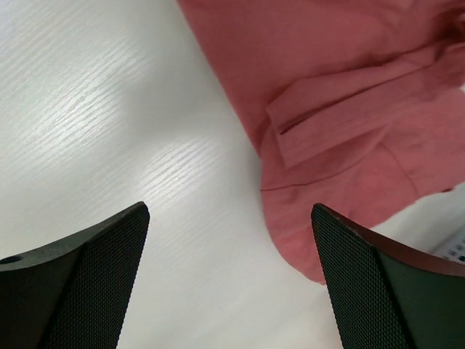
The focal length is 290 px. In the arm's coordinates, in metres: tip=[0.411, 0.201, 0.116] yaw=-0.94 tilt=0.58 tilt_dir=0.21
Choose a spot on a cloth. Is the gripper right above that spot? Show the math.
Cloth: at (344, 94)
Going straight down, the gripper lands at: (200, 158)
Gap right in the image ≈ 0.120 m
Gap up in the image ≈ 0.051 m
Image right, in the arm's axes = (cos(yaw), sin(yaw)) = (cos(-0.94), sin(-0.94)) = (0.590, -0.808)
Image up, in the arm's axes = (-sin(yaw), cos(yaw)) = (0.808, 0.590)
Move = gap right * image right + gap up * image up = 0.120 * (0.590, -0.808) + 0.051 * (0.808, 0.590) = (0.112, -0.067) m
Target = tip + move = (0.411, 0.201) + (0.112, -0.067) = (0.523, 0.134) m
Distance to move = sqrt(0.112^2 + (-0.067)^2) = 0.131 m
Lined up (within 0.02 m)? 0.131 >= 0.02, so no
